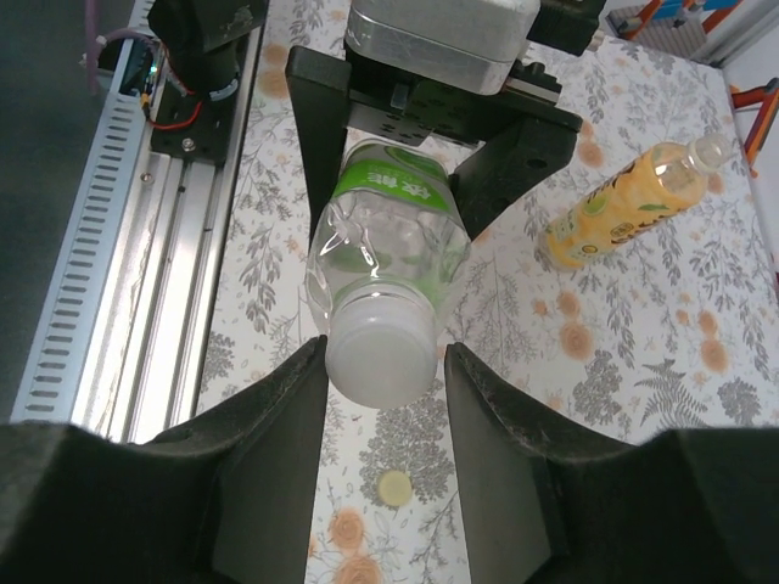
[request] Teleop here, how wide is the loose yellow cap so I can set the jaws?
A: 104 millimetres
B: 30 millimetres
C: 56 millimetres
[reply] B: 30 millimetres
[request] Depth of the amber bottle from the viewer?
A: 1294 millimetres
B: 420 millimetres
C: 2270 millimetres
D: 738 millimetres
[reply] B: 420 millimetres
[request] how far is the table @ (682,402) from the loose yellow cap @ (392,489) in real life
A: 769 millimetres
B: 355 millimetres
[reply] B: 355 millimetres
